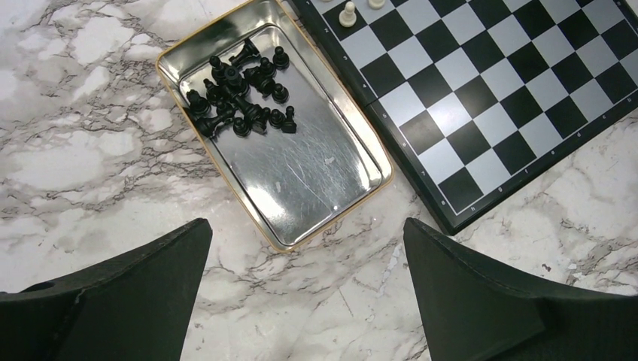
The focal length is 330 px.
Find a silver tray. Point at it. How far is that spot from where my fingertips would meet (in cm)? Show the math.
Where the fingertips would meet: at (306, 225), depth ≈ 14.9 cm
Silver tray: at (299, 176), depth ≈ 30.5 cm
Ahead = object depth - fingertip depth = 30.5 - 14.9 = 15.6 cm
Right of the fingertips ≈ -1.4 cm
Down from the fingertips ≈ -2.6 cm
Total distance = sqrt(ahead^2 + right^2 + down^2) = sqrt(15.6^2 + (-1.4)^2 + (-2.6)^2) = 15.9 cm
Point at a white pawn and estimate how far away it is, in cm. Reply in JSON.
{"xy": [346, 15], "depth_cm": 30.0}
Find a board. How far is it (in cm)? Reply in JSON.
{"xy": [488, 82], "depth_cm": 30.6}
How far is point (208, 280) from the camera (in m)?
0.29
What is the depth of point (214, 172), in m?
0.30
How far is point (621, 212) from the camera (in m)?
0.32
